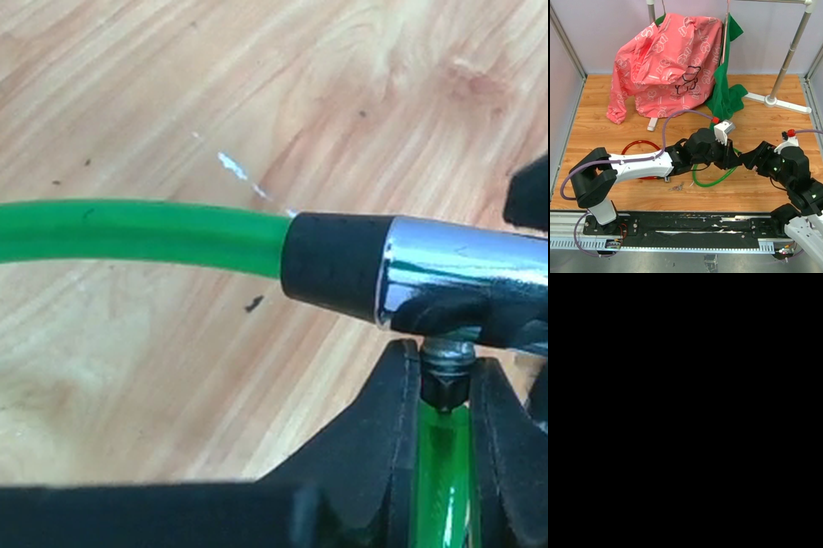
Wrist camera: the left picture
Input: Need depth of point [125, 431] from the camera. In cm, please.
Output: 27 centimetres
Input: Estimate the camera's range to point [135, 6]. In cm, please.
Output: 31 centimetres
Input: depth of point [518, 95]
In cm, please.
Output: 39 centimetres
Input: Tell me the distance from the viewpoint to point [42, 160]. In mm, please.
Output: 284 millimetres
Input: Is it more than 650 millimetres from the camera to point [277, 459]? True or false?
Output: false
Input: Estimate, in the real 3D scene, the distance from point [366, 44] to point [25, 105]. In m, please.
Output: 0.15 metres
